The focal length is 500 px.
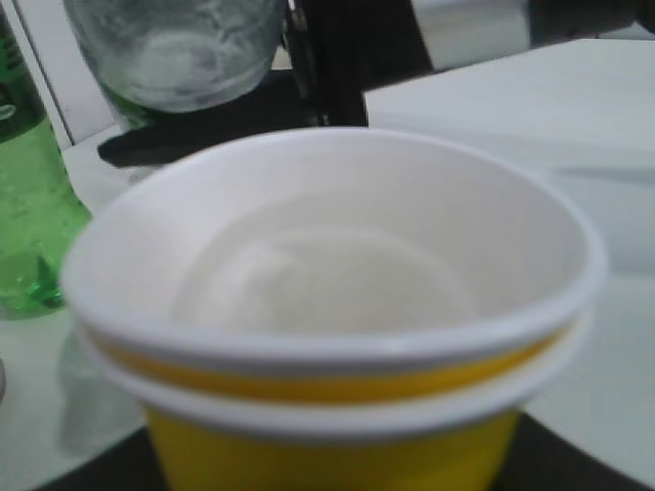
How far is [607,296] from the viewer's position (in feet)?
0.75

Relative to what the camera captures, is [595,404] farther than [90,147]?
No

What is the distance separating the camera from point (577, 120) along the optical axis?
1.224 ft

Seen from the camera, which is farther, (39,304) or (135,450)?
(39,304)

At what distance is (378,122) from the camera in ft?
1.34

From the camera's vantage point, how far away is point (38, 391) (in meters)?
0.22

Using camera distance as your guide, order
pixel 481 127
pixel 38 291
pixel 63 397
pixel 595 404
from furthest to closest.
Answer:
1. pixel 481 127
2. pixel 38 291
3. pixel 63 397
4. pixel 595 404

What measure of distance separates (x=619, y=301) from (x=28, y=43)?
0.45 metres

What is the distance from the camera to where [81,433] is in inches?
7.87

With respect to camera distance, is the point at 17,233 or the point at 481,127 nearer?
the point at 17,233

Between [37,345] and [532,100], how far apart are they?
0.38m

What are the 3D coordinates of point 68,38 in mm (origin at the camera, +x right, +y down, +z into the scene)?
(-219, -161, 429)

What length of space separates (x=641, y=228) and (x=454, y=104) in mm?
196

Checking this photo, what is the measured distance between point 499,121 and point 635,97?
10.9 centimetres

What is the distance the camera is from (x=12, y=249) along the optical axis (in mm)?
239

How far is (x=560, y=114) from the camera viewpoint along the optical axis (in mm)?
386

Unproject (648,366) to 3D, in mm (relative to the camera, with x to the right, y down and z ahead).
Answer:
(124, 53, 196)

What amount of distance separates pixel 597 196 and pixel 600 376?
0.437ft

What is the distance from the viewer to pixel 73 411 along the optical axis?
20.9cm

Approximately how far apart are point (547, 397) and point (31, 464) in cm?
19.5

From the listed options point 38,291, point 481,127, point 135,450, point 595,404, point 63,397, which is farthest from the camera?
point 481,127

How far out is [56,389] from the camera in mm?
220

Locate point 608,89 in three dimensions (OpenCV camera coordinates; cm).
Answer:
(22.8, -11.3, 41.3)
